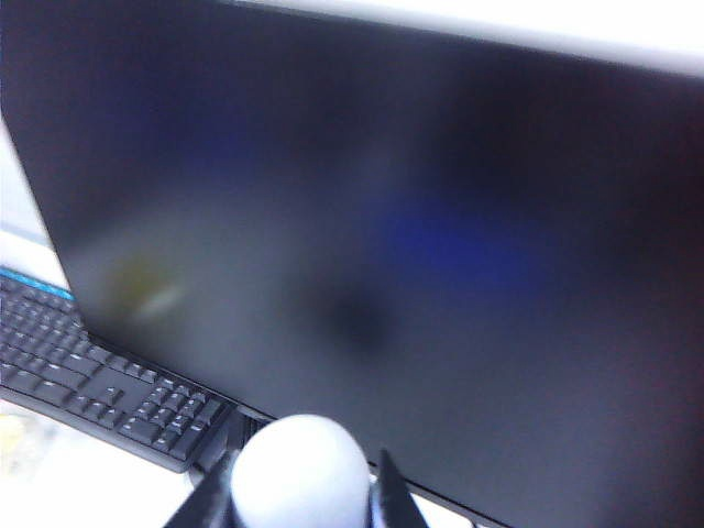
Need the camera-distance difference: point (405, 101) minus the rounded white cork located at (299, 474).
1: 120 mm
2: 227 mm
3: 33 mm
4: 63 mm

1

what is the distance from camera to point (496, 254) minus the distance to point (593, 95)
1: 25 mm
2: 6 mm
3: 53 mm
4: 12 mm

3

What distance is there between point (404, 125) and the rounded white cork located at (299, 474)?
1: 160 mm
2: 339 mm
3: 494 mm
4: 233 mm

1

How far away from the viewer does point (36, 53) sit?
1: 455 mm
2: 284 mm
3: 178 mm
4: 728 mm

2

